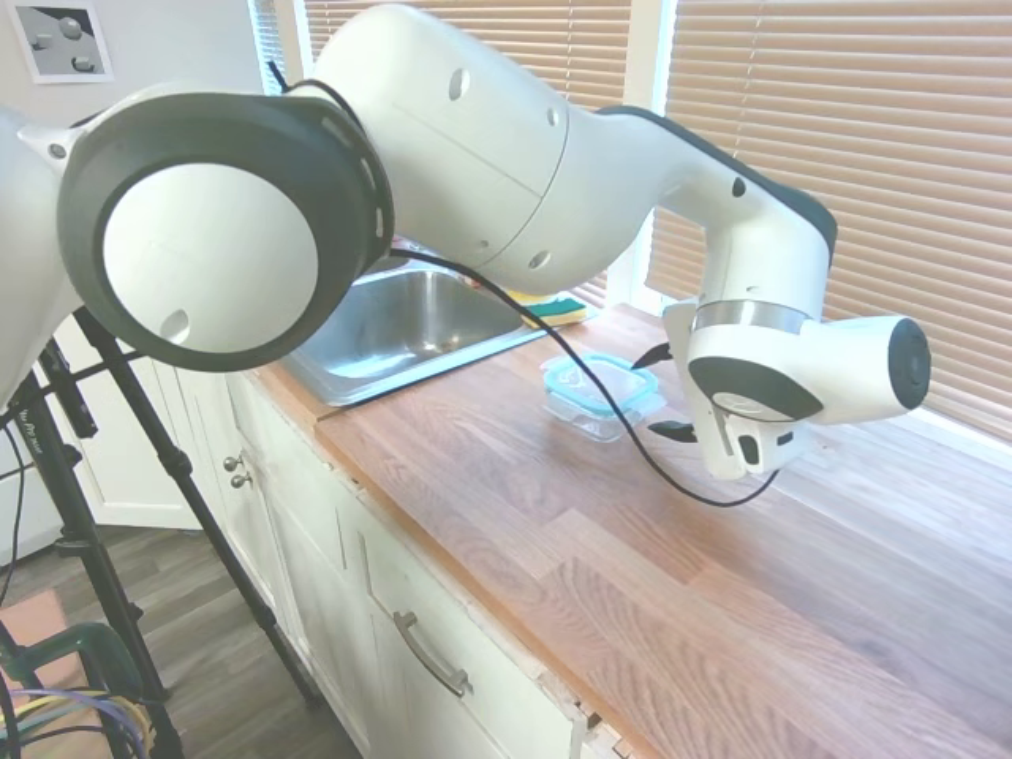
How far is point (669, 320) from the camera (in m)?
0.672
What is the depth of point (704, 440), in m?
0.666
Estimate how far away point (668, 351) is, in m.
0.699
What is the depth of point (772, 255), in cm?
46.3
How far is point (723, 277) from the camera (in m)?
0.476
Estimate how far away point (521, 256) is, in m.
0.314
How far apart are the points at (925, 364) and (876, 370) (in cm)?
5.1
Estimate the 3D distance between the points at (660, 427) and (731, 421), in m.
0.159
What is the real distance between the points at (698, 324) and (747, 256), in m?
0.061
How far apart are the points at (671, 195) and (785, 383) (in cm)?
15.9
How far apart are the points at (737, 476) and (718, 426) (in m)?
0.055
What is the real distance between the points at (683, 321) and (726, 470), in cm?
15.9
